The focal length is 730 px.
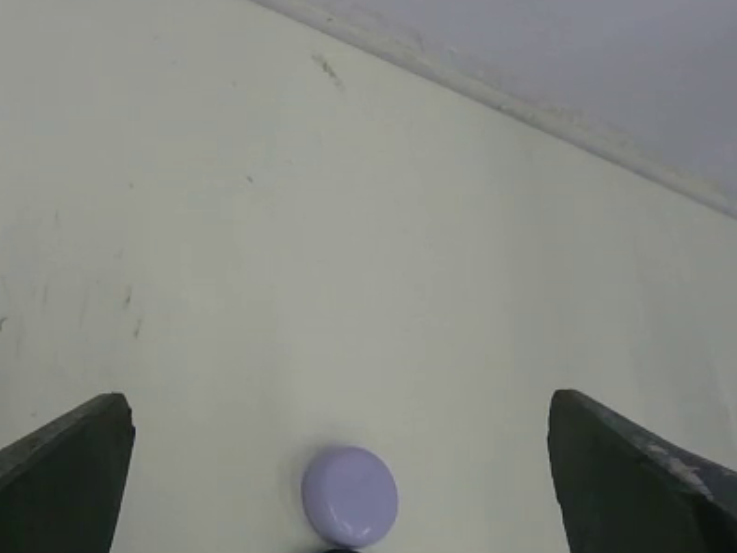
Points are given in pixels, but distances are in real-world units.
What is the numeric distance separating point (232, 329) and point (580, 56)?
0.356 m

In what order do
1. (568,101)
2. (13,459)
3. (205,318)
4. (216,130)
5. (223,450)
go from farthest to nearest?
(568,101) → (216,130) → (205,318) → (223,450) → (13,459)

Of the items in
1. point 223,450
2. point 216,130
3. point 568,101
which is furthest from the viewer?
point 568,101

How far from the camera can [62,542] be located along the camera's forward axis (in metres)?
0.108

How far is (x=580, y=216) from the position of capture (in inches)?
23.61

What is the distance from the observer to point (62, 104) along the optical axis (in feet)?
1.211

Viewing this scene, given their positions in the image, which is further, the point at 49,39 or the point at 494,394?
the point at 494,394

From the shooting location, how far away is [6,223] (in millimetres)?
325

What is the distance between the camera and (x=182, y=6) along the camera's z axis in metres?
0.449

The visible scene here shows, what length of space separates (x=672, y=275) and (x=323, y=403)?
40.0 centimetres

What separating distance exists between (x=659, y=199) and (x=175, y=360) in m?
0.519

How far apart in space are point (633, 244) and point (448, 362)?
0.271 meters

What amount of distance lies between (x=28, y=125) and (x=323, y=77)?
8.10 inches

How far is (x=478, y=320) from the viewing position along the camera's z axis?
476 mm

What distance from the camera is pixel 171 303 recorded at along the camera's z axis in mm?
354

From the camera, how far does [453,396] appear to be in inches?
17.07

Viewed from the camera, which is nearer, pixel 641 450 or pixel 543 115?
pixel 641 450

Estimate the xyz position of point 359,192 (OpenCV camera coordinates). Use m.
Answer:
(-0.006, -0.053, 0.465)

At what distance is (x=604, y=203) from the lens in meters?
0.630

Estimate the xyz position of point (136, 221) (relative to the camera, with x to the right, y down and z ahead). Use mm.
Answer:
(-117, -27, 364)

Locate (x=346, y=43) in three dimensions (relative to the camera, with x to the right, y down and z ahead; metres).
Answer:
(-0.016, -0.166, 0.524)

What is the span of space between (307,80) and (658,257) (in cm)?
35.4

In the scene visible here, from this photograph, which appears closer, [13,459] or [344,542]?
[13,459]
